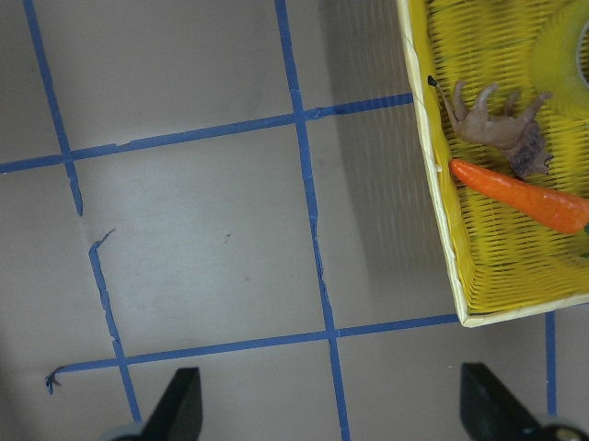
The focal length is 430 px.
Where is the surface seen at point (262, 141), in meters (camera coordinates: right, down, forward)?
(-0.033, -0.081, 0.426)

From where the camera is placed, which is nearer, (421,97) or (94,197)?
(421,97)

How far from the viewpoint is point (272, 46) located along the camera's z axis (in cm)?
40.6

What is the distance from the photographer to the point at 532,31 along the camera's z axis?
0.39 m

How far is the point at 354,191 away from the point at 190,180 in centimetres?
16.8

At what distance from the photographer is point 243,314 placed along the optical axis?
46.9 centimetres

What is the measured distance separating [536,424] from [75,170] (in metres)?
0.45

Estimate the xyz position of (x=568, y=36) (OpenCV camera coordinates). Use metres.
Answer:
(0.223, -0.152, 0.347)

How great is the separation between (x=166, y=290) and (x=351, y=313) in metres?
0.20

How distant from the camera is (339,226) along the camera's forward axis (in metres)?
0.44

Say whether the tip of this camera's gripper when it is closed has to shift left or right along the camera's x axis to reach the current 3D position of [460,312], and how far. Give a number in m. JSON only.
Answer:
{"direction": "right", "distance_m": 0.134}

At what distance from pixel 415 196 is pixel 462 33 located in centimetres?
15.6

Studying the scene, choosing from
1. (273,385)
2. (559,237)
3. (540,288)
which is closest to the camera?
(540,288)

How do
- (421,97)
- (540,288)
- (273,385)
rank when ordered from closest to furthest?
(421,97), (540,288), (273,385)

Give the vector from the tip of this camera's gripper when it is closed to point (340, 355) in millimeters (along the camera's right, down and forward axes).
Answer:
(38, 91, 315)

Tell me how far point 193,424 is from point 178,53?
1.202ft

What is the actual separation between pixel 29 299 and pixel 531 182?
54.8 cm

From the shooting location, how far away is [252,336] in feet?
1.56

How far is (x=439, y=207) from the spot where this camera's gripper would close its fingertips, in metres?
0.24

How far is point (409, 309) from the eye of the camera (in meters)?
0.46

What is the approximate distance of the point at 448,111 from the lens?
0.39m

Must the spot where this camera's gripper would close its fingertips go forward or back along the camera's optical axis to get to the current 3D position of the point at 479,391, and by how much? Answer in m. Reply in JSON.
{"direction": "back", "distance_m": 0.030}

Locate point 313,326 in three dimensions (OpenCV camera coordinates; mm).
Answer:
(19, 115, 469)

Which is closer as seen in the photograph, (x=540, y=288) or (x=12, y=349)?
(x=540, y=288)

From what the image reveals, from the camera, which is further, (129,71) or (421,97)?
(129,71)

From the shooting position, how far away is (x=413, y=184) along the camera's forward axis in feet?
1.41

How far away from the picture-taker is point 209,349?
1.579 feet
